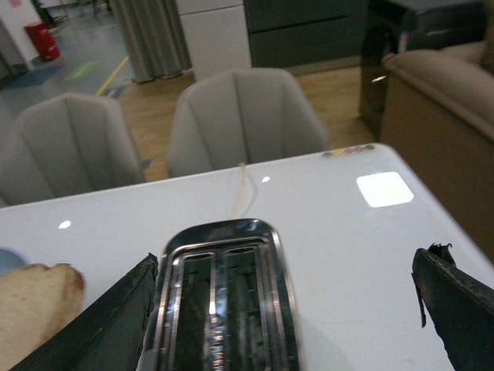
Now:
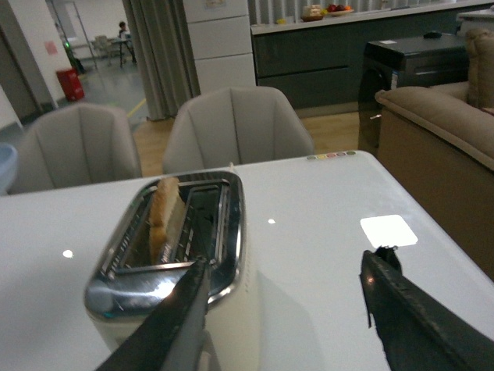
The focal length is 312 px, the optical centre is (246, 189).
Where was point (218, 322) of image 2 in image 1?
out of view
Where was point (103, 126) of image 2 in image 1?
[95, 120]
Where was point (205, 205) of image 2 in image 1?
[239, 263]
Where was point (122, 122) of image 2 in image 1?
[115, 114]
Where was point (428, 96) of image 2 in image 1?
[442, 64]
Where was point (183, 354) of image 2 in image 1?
on the gripper
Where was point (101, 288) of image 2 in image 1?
out of view
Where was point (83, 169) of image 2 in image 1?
[77, 165]
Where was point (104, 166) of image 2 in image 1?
[100, 163]
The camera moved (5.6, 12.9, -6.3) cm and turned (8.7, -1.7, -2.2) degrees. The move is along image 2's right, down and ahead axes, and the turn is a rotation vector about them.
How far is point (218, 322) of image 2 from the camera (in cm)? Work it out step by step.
In image 1: out of view, so can't triangulate
Depth ≈ 26.9 cm
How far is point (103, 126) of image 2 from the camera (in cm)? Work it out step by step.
In image 1: (95, 120)
Lens distortion: small
With the camera's turn undone = (95, 120) rotated by (-8.7, 1.7, 2.2) degrees = (111, 164)
Parallax in y = 164 - 126 = 38 px
Pixels from centre = 164 - 189 = -25 px
Depth = (focal length × move down - pixels from centre × move ahead) / parallax = (312 × 12.9 - (-25) × (-6.3)) / 38 = (4024.8 - 157.5) / 38 = 3867.3 / 38 = 101.8 cm
